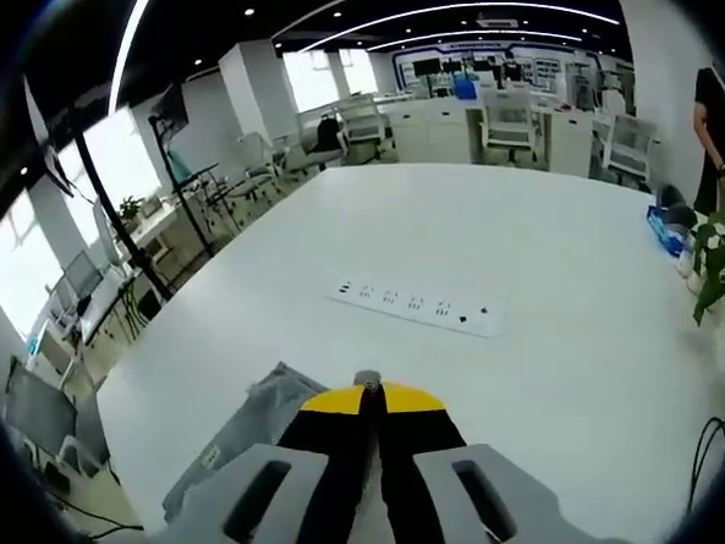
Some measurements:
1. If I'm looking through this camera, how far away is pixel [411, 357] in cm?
31.3 cm
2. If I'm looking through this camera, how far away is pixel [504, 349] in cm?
28.1 cm
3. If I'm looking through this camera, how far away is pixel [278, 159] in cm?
330.4 cm
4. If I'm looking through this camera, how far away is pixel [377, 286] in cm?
42.6 cm
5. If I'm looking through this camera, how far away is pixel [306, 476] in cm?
5.2 cm
